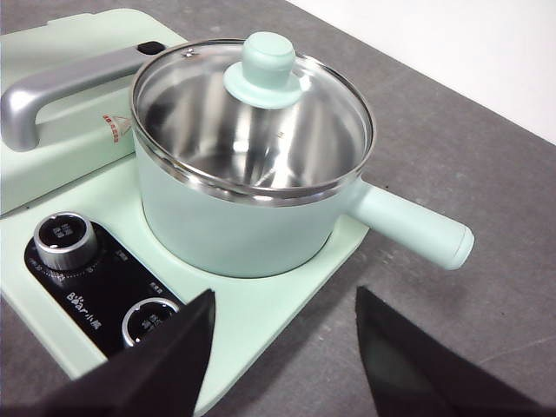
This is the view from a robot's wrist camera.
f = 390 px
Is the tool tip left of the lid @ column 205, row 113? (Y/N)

N

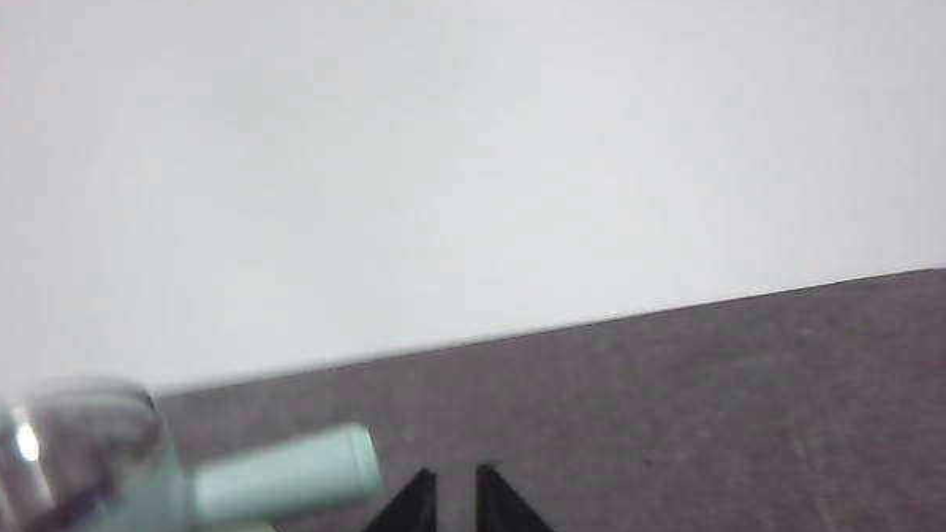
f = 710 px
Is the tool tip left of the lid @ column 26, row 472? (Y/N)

N

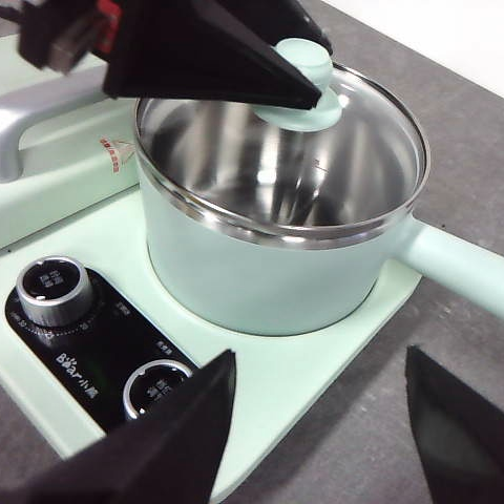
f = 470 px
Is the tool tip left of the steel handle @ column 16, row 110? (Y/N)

N

